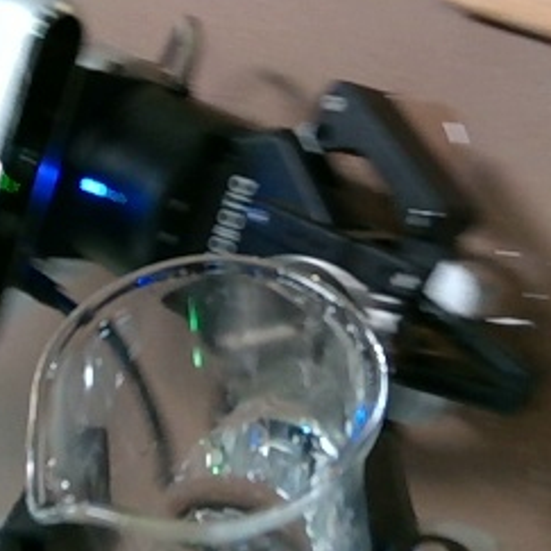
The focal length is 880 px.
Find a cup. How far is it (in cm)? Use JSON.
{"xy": [209, 393], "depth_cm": 15.9}
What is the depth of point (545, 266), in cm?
30.7
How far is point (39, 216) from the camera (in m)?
0.275
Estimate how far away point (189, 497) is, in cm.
15.1
